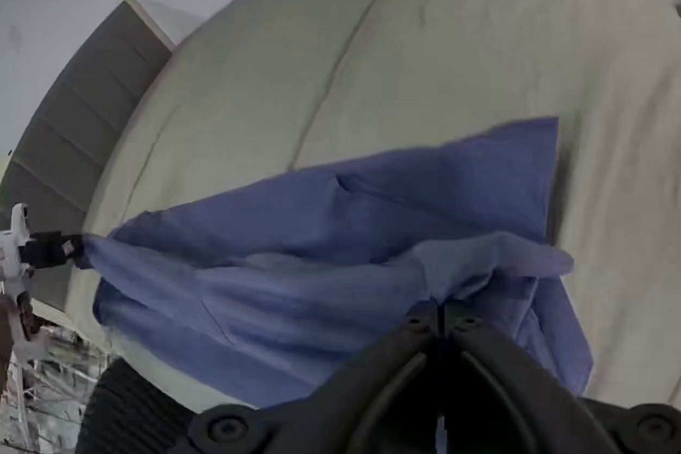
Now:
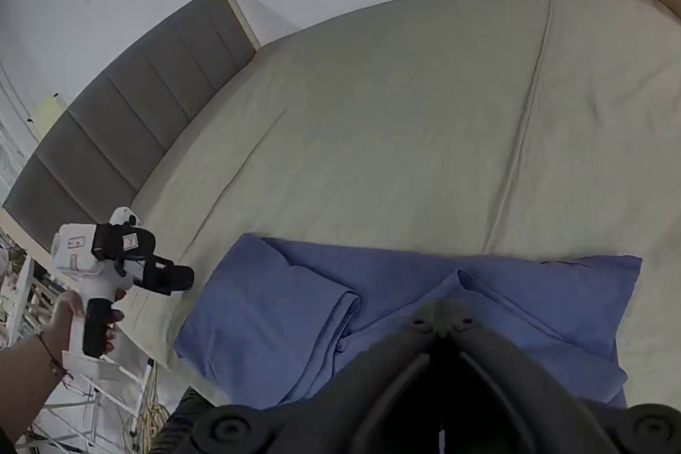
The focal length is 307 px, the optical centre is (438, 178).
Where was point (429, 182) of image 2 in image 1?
[261, 127]
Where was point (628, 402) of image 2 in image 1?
hidden
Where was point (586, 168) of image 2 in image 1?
[397, 75]
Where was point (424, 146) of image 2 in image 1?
[264, 96]
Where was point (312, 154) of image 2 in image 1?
[191, 131]
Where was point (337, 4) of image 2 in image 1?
out of view
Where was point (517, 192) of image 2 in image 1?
[326, 116]
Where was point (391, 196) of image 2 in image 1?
[234, 148]
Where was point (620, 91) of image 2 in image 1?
out of view
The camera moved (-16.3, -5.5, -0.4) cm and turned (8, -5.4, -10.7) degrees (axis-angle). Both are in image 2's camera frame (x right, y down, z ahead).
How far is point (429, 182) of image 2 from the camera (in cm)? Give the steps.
Match in image 1: (261, 127)
Lens distortion: too large to triangulate
Depth by eye ≈ 36.3 cm
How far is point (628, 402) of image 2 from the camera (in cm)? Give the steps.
Match in image 1: hidden, so can't triangulate
Depth by eye ≈ 16.7 cm
